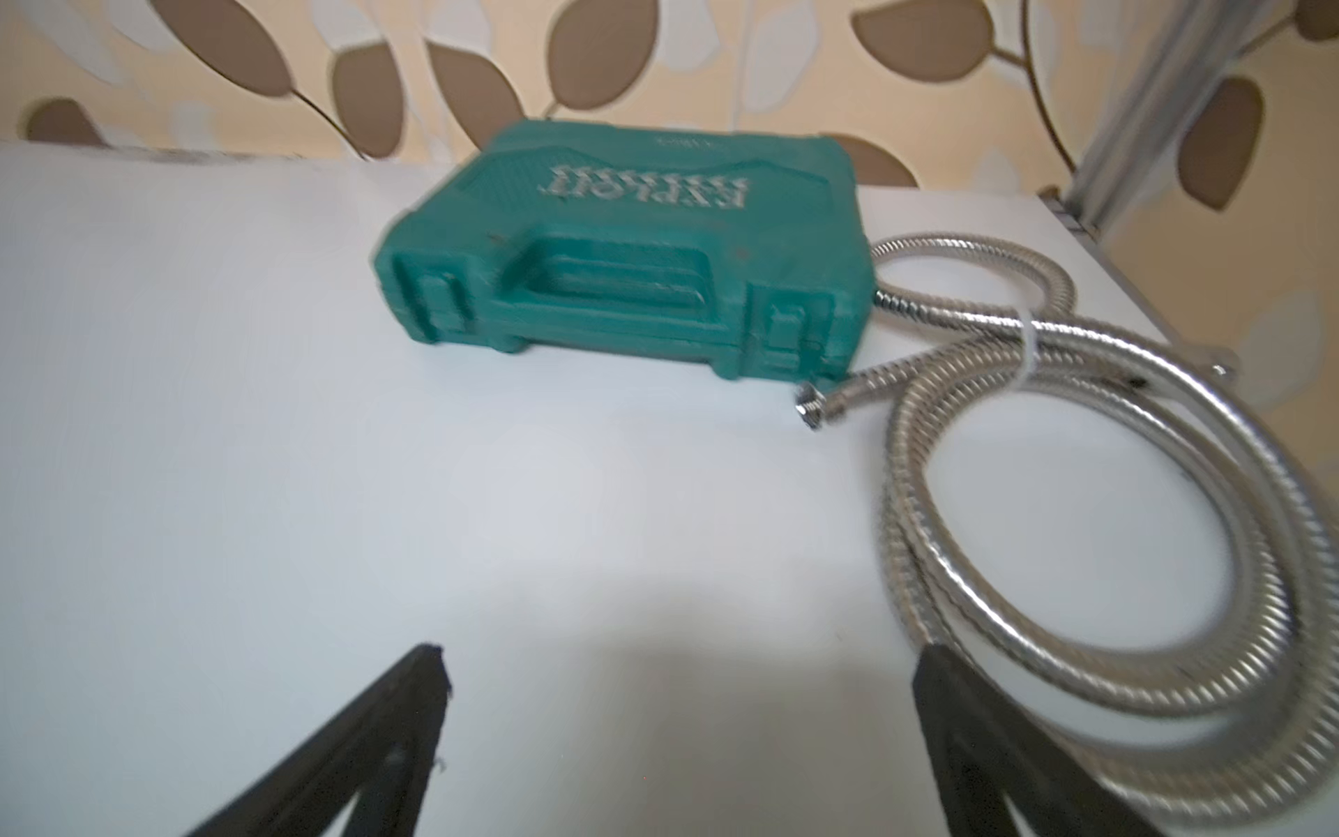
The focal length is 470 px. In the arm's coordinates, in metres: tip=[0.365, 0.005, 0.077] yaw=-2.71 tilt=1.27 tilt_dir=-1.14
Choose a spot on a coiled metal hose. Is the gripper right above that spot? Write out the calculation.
Coiled metal hose: pixel (1086, 377)
Going straight down, the gripper lands at: (674, 764)
Error right in the picture ≈ 0.197 m
Error up in the picture ≈ 0.144 m
Picture right, in the arm's axes = (cos(yaw), sin(yaw)) = (cos(-2.71), sin(-2.71)) = (-0.908, -0.418)
Picture up, in the arm's axes = (-sin(yaw), cos(yaw)) = (0.418, -0.908)
Move = error right × picture right + error up × picture up = 0.197 × (-0.908, -0.418) + 0.144 × (0.418, -0.908) = (-0.119, -0.213) m
Target = tip + move = (0.365, 0.005) + (-0.119, -0.213) = (0.246, -0.208) m
Distance to move = √((-0.119)² + (-0.213)²) = 0.244 m
Lined up (within 0.02 m)? 0.244 ≥ 0.02, so no
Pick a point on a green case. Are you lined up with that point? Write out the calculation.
Green case: pixel (623, 246)
Going straight down, the gripper lands at: (674, 764)
Error right in the picture ≈ -0.030 m
Error up in the picture ≈ 0.199 m
Picture right, in the arm's axes = (cos(yaw), sin(yaw)) = (cos(-2.71), sin(-2.71)) = (-0.908, -0.418)
Picture up, in the arm's axes = (-sin(yaw), cos(yaw)) = (0.418, -0.908)
Move = error right × picture right + error up × picture up = -0.030 × (-0.908, -0.418) + 0.199 × (0.418, -0.908) = (0.110, -0.168) m
Target = tip + move = (0.365, 0.005) + (0.110, -0.168) = (0.475, -0.163) m
Distance to move = √(0.110² + (-0.168)²) = 0.201 m
Lined up (within 0.02 m)? 0.201 ≥ 0.02, so no
